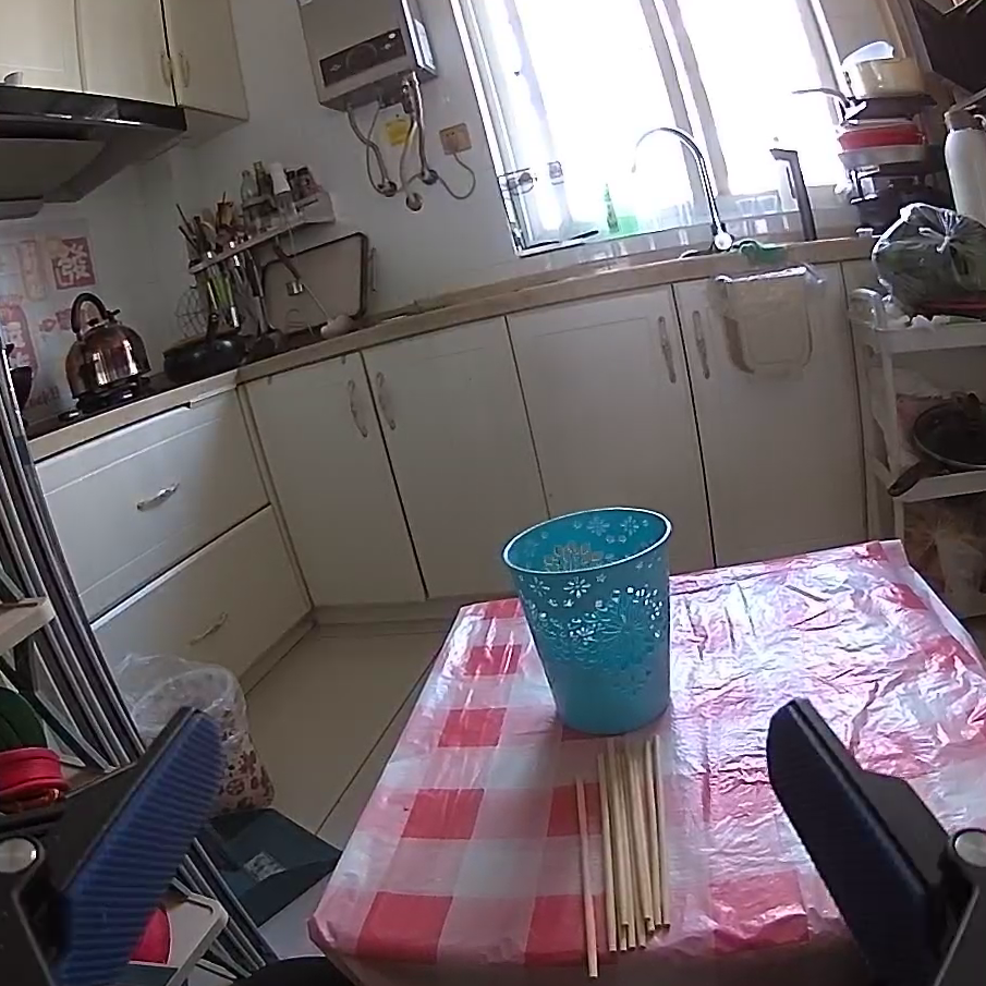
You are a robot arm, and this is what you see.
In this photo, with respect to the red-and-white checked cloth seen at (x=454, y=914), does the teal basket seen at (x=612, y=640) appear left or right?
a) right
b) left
a
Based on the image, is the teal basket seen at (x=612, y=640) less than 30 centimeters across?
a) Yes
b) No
a
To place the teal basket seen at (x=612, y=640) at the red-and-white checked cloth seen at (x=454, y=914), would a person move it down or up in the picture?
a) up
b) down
b
